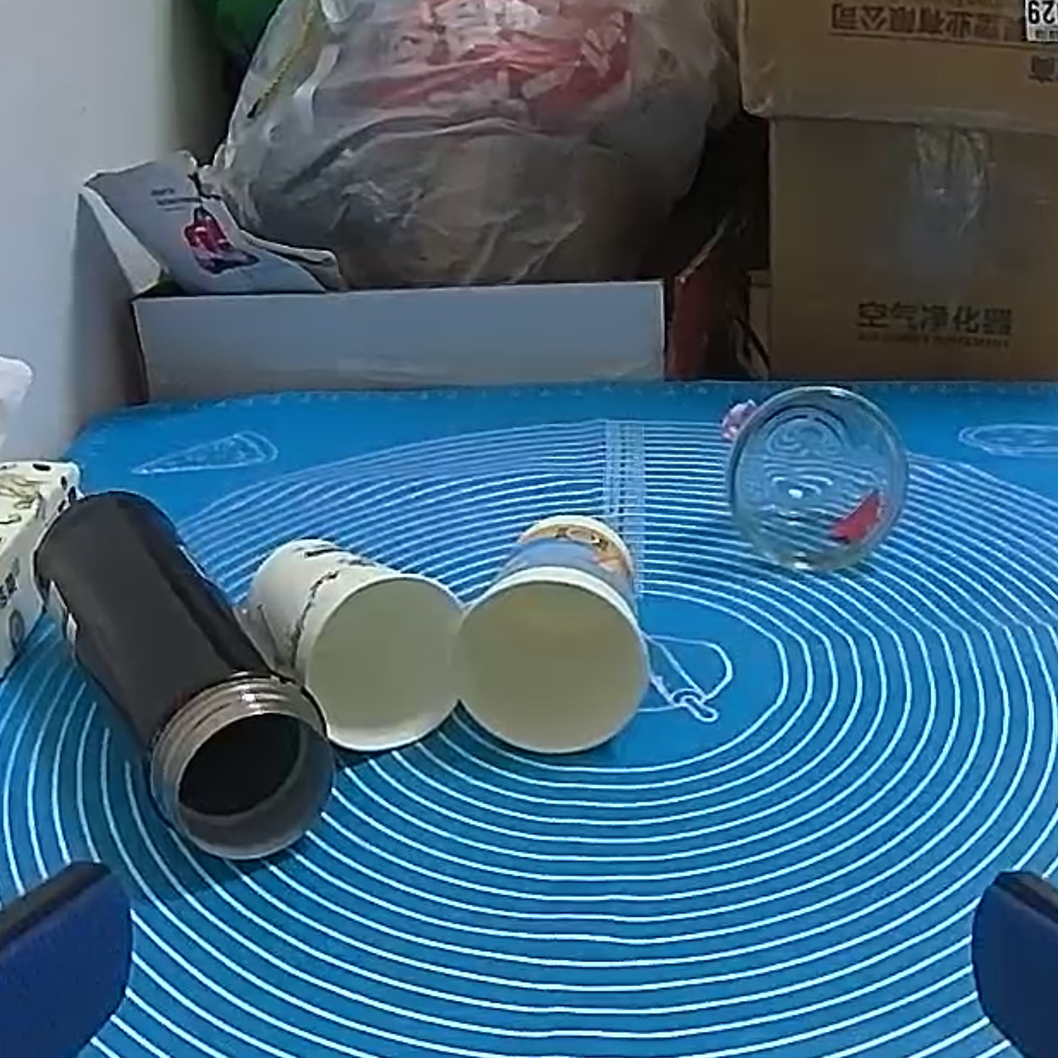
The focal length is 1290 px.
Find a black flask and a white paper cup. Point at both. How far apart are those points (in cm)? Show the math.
Black flask: at (177, 655), depth ~ 42.8 cm
White paper cup: at (359, 622), depth ~ 46.2 cm
Difference across the image ~ 6.0 cm
Depth difference = 46.2 - 42.8 = 3.4 cm
Straight-line distance = sqrt(difference across the image**2 + depth difference**2) = sqrt(6.0**2 + 3.4**2) = 6.9 cm
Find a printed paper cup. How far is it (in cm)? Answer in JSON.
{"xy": [555, 636], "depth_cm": 45.9}
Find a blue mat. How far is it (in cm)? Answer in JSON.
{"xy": [727, 878], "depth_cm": 40.9}
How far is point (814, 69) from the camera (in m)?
0.716
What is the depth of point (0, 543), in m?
0.541
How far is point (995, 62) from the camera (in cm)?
69.4
